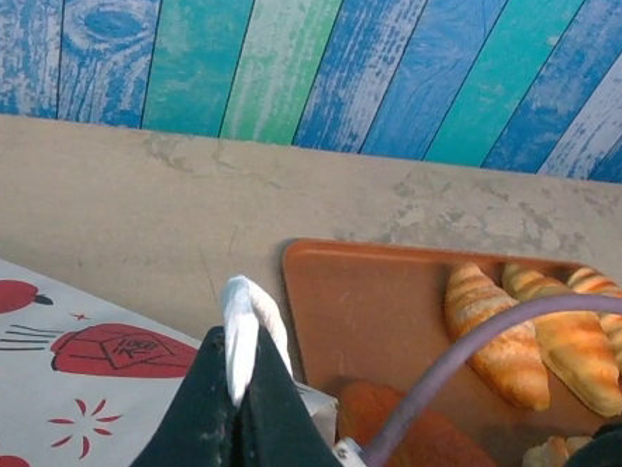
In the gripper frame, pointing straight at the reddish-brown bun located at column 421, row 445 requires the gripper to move down.
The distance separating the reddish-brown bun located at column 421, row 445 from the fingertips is 12.9 inches.
